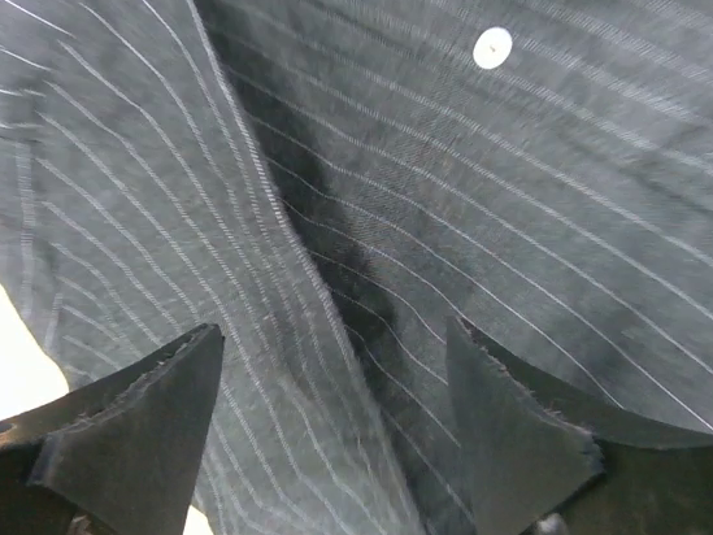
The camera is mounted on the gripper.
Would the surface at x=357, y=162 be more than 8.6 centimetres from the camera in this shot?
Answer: yes
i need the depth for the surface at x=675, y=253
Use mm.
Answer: 181 millimetres, roughly.
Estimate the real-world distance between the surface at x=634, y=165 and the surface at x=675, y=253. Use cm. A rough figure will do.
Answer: The distance is about 3 centimetres.
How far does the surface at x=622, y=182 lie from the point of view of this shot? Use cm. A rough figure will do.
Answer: Roughly 18 centimetres.
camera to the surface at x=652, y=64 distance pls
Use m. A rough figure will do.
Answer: The depth is 0.17 metres.
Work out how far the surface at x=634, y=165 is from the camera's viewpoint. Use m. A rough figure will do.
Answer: Maybe 0.18 metres.
